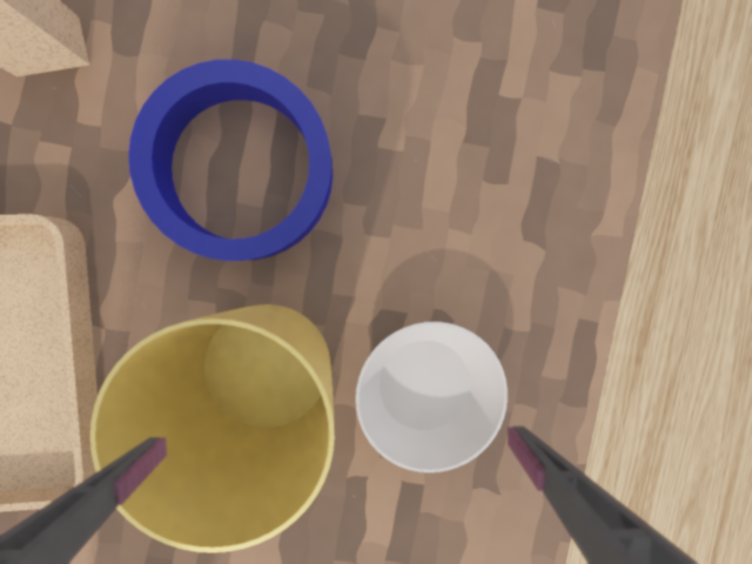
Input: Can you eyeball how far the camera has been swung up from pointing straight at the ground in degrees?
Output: 5
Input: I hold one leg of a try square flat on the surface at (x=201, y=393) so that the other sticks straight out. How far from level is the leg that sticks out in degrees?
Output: 4
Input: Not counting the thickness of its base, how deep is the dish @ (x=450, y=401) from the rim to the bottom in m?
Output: 0.02
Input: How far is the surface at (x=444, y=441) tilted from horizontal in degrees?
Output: 57
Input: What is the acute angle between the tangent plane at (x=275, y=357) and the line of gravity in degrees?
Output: 90
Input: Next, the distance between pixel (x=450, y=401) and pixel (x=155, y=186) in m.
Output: 0.19
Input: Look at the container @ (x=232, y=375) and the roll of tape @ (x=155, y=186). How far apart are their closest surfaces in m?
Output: 0.02
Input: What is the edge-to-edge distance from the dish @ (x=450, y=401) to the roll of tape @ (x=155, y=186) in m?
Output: 0.07
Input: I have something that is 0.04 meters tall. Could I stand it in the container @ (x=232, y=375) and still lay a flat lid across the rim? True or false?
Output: true
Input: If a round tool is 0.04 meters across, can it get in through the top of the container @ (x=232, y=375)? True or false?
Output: true
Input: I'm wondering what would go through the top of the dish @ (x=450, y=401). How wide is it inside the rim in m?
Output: 0.08
